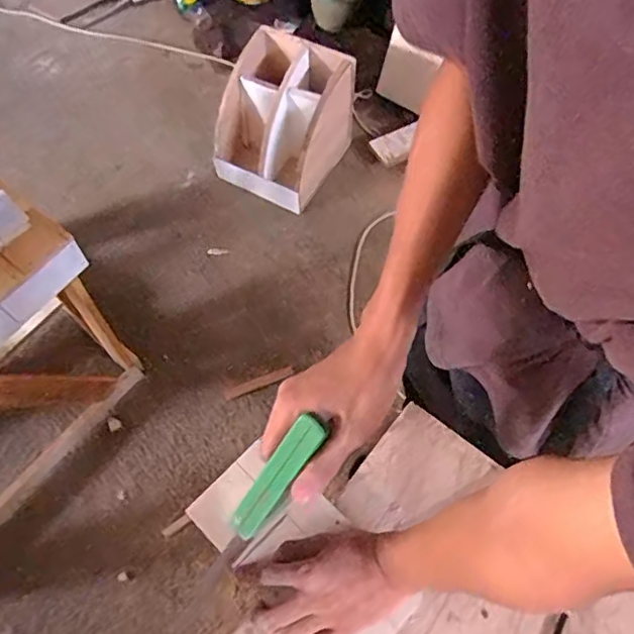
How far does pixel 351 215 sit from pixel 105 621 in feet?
3.719

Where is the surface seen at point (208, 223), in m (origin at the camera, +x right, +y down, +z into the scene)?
(-0.292, -0.251, 1.544)

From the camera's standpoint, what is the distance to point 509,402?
0.537 meters

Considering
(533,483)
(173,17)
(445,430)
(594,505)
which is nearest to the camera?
(594,505)

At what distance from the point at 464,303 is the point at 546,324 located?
81mm

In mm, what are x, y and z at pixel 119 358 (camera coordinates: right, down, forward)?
(-465, 99, 1354)

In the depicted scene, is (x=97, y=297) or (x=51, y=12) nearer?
(x=97, y=297)

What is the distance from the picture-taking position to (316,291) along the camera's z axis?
152.0 centimetres

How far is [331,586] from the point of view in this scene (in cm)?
50.8

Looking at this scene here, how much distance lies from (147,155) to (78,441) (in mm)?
830

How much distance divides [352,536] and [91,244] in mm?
1180

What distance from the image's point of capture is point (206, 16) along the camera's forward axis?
190.5 centimetres

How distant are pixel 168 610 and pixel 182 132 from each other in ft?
4.125

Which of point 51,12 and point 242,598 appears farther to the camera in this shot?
point 51,12

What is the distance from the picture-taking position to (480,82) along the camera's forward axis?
364 millimetres

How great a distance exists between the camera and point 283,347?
1.442 meters

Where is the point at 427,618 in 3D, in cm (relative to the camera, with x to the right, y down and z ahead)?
(10.5, 28.7, 54.6)

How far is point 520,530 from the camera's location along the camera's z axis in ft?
0.962

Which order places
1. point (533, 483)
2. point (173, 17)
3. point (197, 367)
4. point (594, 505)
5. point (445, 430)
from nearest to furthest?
point (594, 505) → point (533, 483) → point (445, 430) → point (197, 367) → point (173, 17)

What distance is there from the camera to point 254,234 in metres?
1.558

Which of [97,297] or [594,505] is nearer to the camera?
[594,505]

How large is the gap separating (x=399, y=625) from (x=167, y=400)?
3.044ft

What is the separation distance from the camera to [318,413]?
1.315 ft
